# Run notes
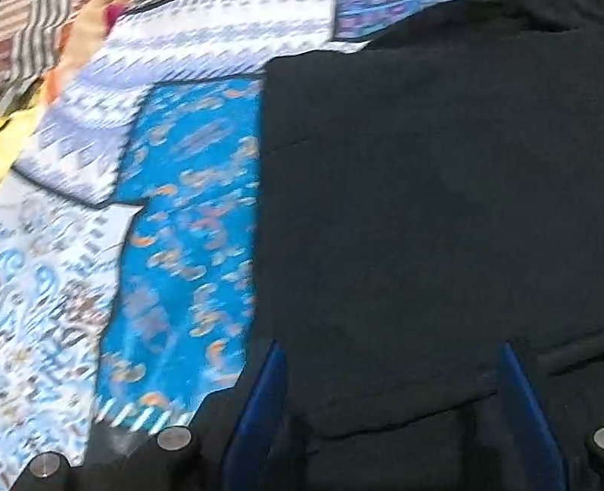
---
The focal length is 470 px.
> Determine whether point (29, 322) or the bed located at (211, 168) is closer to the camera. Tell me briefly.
The nearer one is point (29, 322).
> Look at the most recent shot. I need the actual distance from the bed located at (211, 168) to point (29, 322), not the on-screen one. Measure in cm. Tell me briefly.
About 14.9 cm, straight-line.
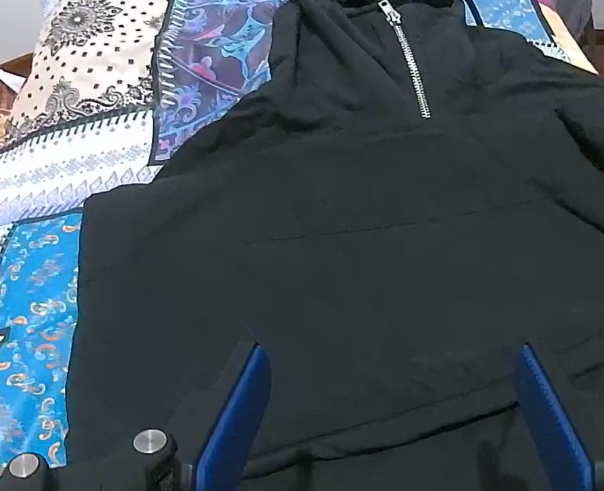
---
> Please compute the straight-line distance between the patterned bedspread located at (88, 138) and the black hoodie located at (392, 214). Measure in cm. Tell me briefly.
My estimate is 32.1 cm.
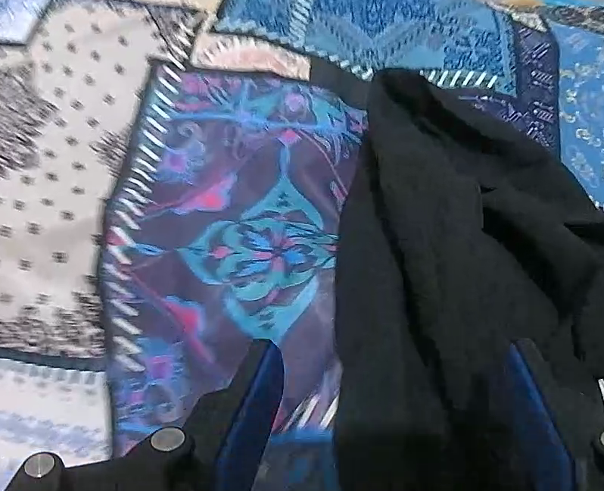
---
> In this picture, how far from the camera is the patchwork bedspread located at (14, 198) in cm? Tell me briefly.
Depth: 23.1 cm.
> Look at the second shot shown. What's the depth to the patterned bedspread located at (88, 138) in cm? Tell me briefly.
I'd estimate 42.0 cm.
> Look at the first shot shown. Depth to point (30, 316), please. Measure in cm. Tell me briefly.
Estimated at 23.7 cm.
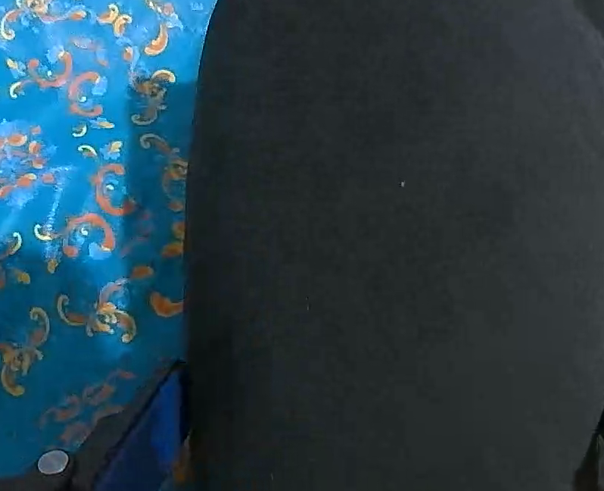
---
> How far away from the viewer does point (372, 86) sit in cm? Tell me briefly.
11.2 cm or so.
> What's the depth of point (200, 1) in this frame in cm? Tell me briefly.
About 18.9 cm.
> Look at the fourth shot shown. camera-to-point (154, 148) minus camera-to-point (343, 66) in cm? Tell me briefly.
About 5.2 cm.
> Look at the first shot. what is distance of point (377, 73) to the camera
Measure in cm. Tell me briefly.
Depth: 26.4 cm.
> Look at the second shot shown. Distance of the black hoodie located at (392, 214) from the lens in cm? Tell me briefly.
I'd say 25.9 cm.
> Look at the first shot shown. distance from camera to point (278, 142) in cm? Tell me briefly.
I'd estimate 26.5 cm.
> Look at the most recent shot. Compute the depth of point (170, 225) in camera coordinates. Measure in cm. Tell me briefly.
About 16.3 cm from the camera.
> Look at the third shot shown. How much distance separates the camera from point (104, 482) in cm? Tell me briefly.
7.2 cm, roughly.
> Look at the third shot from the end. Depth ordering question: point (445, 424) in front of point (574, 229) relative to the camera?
yes
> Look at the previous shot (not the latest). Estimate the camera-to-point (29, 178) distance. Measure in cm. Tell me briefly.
Around 23.6 cm.
